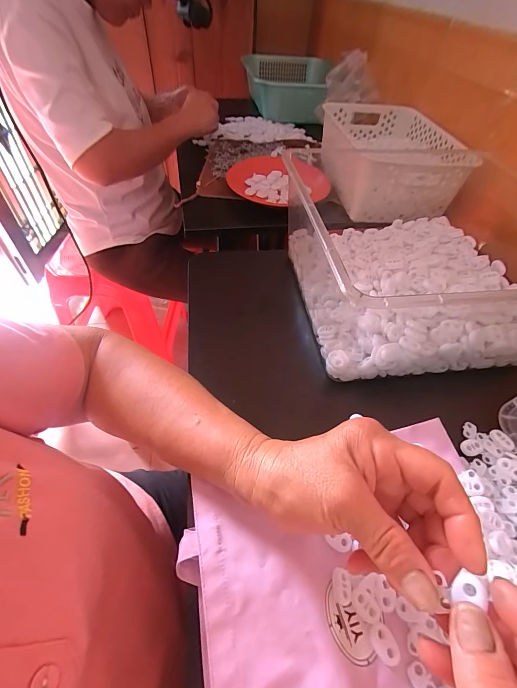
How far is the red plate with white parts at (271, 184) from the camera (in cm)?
64.2
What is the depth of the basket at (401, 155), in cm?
65.3
